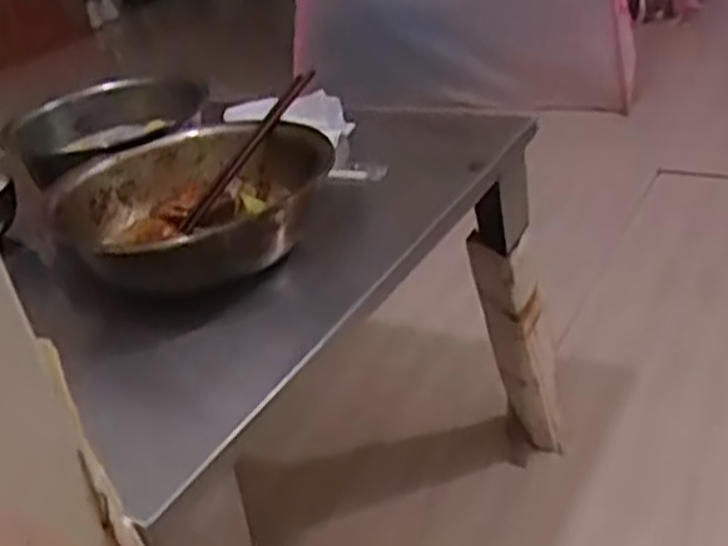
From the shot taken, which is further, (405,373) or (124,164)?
(405,373)

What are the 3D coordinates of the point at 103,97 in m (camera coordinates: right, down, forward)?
(-0.292, -0.198, 1.018)

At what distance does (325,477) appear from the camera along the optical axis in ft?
3.912

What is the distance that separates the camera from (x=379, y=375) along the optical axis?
1.283m

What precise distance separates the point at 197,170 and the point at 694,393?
717mm

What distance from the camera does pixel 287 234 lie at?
0.795 m

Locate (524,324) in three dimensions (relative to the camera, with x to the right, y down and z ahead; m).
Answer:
(0.184, 0.060, 1.017)

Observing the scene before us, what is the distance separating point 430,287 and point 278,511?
370 millimetres

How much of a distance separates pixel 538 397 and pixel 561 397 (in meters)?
0.045

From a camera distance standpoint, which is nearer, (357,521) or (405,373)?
(357,521)

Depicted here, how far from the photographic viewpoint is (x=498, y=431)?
3.819 ft

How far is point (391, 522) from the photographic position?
104.8cm

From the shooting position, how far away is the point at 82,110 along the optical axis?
1.037 m

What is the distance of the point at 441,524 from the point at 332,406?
29.7 cm

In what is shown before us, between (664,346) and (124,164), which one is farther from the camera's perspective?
(664,346)

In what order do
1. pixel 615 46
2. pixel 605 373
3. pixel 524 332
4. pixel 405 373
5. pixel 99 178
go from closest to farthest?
1. pixel 99 178
2. pixel 524 332
3. pixel 605 373
4. pixel 405 373
5. pixel 615 46

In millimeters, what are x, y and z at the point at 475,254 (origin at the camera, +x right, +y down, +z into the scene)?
(127, -21, 1008)

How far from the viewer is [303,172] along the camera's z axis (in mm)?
856

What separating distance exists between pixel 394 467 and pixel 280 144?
20.56 inches

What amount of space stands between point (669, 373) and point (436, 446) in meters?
0.324

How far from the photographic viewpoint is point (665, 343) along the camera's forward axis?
115.6 cm

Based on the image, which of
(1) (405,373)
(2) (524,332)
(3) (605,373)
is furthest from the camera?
(1) (405,373)

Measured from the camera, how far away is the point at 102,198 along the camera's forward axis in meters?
0.843
